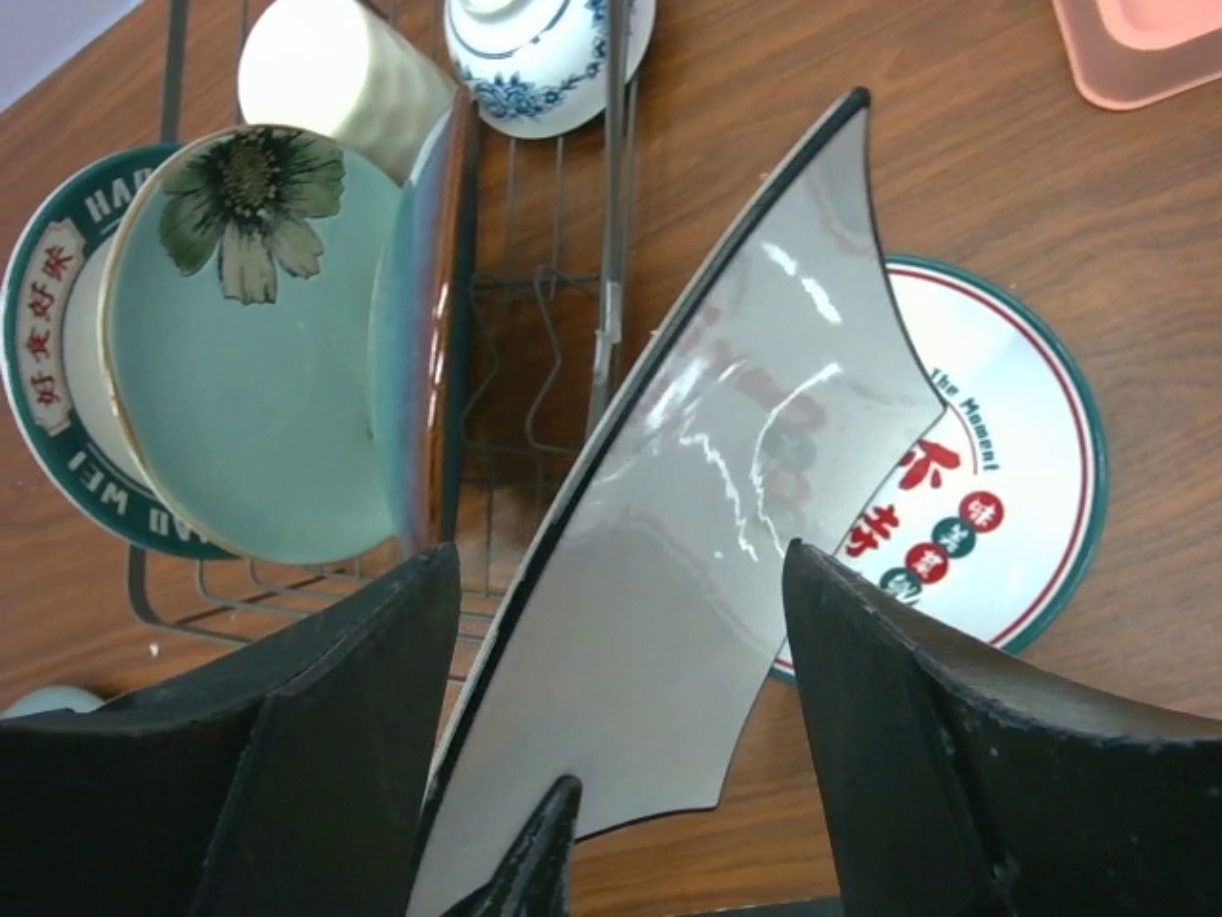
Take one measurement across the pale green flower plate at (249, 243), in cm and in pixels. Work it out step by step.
True size ≈ 17.8 cm
Edges: (244, 554), (251, 126)
Size in pixels = √((251 - 244)² + (554 - 126)²) = 428 px
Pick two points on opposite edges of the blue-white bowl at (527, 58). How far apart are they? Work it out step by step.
True size ≈ 7.9 cm
Edges: (457, 69), (606, 69)
Size in pixels = 606 - 457 = 149 px
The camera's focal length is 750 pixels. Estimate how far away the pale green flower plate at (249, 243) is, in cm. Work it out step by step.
Depth = focal length × true size / size in pixels = 750 × 17.8 / 428 = 31.2 cm
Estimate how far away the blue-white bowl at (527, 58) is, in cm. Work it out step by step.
Depth = focal length × true size / size in pixels = 750 × 7.9 / 149 = 39.8 cm
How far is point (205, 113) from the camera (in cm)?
54.5
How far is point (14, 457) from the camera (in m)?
0.609
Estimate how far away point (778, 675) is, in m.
0.358
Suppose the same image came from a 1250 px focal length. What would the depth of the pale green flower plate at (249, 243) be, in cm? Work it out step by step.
Depth = focal length × true size / size in pixels = 1250 × 17.8 / 428 = 52.0 cm
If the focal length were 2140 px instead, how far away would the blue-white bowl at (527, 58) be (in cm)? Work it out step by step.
Depth = focal length × true size / size in pixels = 2140 × 7.9 / 149 = 113.5 cm
